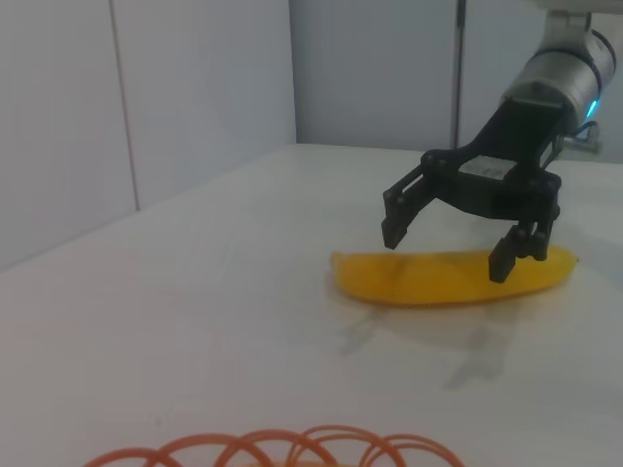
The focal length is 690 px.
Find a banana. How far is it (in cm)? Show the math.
Position in the image: (412, 277)
Edge pixels: (335, 281), (570, 274)
Size in the image = √((570 - 335)² + (281 - 274)²) = 235 px
Actual size ≈ 17.5 cm
Distance = focal length × actual size / size in the image = 690 × 17.5 / 235 = 51.4 cm
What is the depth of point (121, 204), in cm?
70.7
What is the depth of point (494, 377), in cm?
40.3
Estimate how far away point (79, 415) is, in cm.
38.2
